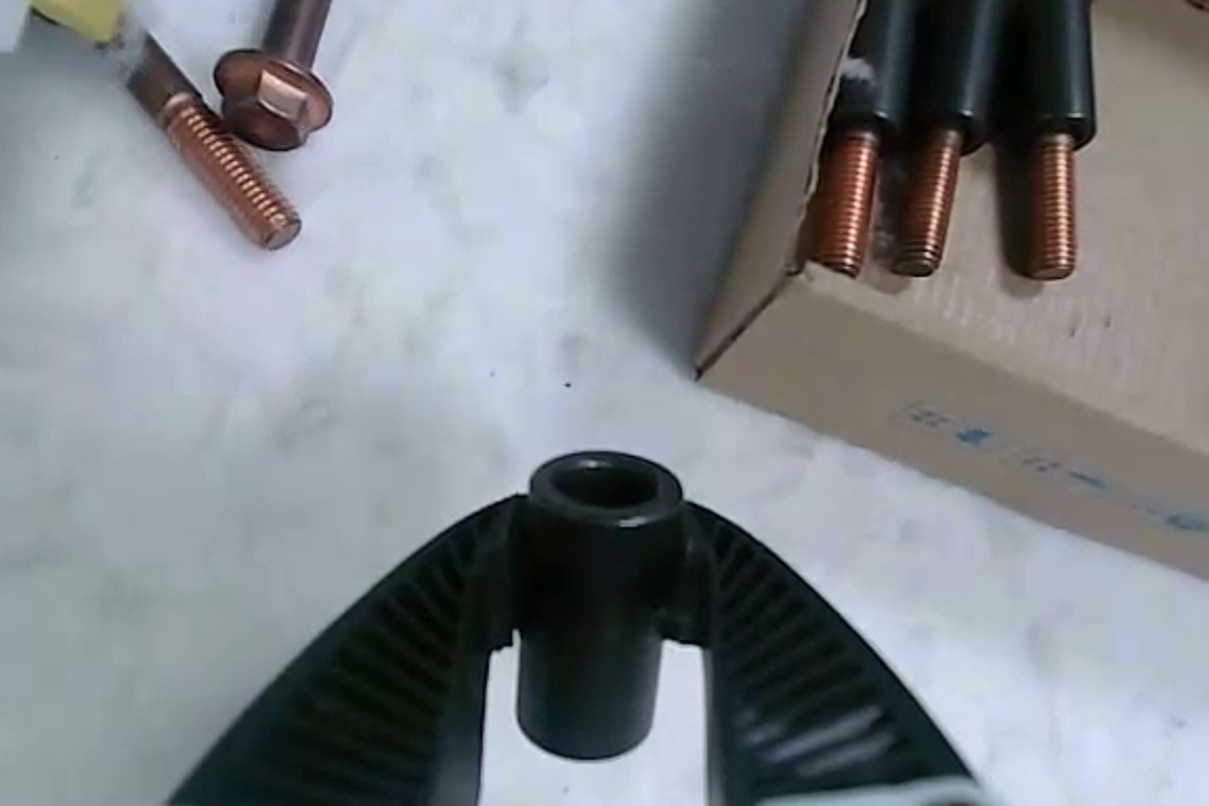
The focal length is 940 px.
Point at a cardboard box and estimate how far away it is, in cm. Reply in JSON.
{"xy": [1019, 452], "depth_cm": 16.5}
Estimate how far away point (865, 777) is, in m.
0.085
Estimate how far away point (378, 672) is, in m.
0.099
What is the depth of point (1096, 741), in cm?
18.1
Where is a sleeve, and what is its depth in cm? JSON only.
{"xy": [590, 658], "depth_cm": 12.4}
